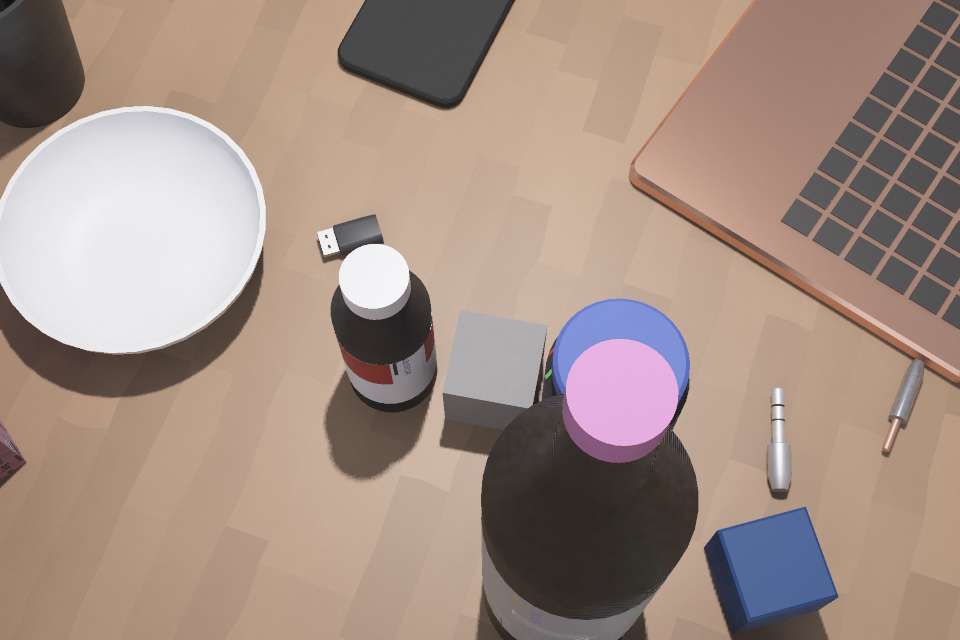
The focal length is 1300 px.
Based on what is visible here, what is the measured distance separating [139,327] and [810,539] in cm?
34.8

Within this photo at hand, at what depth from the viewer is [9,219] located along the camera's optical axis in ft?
2.182

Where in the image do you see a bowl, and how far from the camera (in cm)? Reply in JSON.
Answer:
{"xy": [130, 230], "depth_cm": 69.2}

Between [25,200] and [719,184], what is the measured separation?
0.364 m

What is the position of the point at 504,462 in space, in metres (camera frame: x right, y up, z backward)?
(0.008, -0.048, -0.441)

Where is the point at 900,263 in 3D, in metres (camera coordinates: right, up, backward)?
(0.218, 0.029, -0.673)

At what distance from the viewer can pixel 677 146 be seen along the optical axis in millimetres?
700

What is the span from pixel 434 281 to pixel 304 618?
0.185 metres

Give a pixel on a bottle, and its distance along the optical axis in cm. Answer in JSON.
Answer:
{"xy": [587, 501], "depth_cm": 39.9}

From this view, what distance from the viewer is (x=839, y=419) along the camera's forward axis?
65.6 centimetres

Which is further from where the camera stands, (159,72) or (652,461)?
(159,72)

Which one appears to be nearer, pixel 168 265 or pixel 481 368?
pixel 481 368

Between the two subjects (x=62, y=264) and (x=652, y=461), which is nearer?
(x=652, y=461)

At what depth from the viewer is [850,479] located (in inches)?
25.39

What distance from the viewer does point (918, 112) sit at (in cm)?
70.6

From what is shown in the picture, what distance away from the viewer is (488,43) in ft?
2.394

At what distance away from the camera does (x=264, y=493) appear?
64.4 cm

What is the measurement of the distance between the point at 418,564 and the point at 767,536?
6.57 inches

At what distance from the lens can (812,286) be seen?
672 mm
